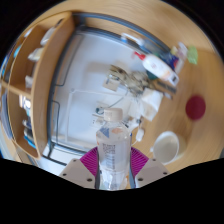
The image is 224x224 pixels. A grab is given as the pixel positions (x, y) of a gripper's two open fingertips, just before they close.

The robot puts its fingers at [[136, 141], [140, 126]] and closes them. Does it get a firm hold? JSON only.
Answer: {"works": false, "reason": "slips"}

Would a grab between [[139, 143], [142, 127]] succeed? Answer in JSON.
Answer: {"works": true}

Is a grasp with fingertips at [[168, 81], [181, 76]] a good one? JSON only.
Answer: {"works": false, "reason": "blocked"}

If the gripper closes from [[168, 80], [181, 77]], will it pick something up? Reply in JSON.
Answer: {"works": false, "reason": "blocked"}

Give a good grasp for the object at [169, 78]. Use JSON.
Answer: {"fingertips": [[169, 85], [179, 72]]}

